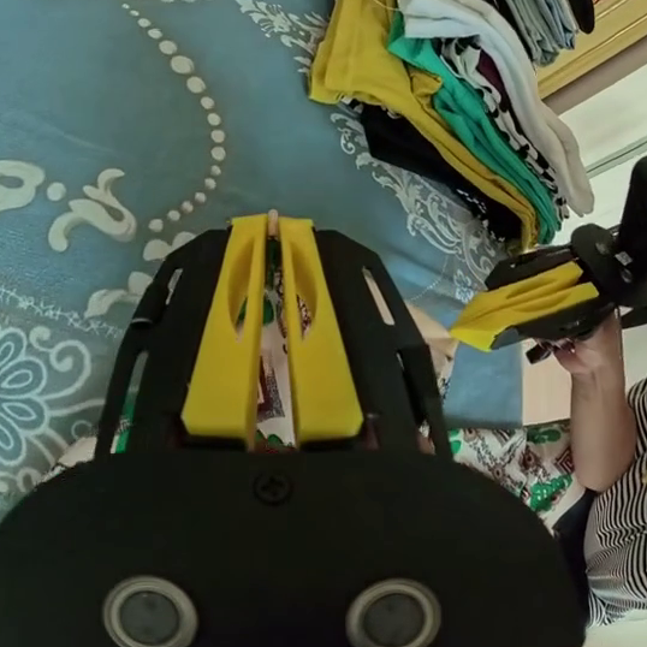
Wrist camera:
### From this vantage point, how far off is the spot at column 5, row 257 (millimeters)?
123 millimeters

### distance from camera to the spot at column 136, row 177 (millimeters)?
171 millimeters

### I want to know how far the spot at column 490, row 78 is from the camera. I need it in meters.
0.246 meters

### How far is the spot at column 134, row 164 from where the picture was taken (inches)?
6.7 inches

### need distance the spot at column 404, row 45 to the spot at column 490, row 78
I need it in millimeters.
91 millimeters

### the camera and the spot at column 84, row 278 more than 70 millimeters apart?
yes

